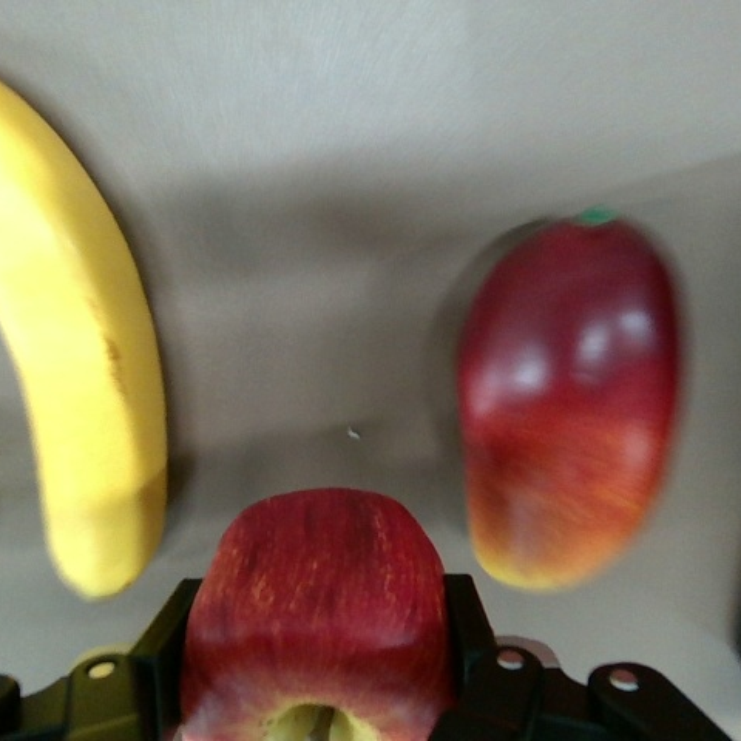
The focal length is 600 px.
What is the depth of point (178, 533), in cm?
23.3
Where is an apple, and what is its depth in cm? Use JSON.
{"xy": [317, 639], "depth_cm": 11.4}
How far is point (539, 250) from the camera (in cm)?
15.9
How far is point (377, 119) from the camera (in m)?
0.175
